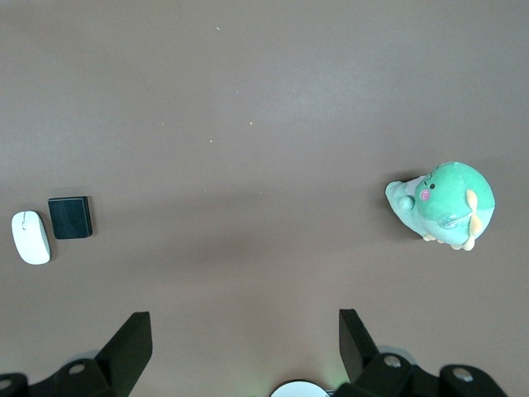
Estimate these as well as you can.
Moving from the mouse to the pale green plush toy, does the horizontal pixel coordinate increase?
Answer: Yes.
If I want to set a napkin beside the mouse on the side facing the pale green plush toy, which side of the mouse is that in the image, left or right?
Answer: Right.
